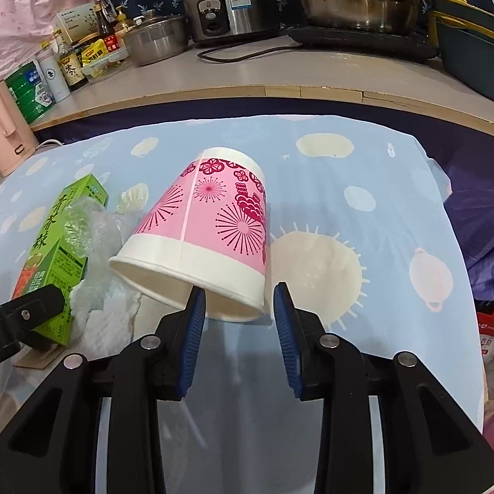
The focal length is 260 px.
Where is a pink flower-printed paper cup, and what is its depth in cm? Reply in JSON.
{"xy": [209, 231], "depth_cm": 11.6}
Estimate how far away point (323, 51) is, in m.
0.37
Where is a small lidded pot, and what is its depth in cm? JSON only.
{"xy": [154, 38], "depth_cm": 52.3}
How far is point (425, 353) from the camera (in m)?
0.10
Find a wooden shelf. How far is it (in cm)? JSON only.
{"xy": [238, 74], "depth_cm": 33.0}
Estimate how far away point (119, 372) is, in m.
0.06
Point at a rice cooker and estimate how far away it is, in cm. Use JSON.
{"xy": [226, 2], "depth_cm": 43.6}
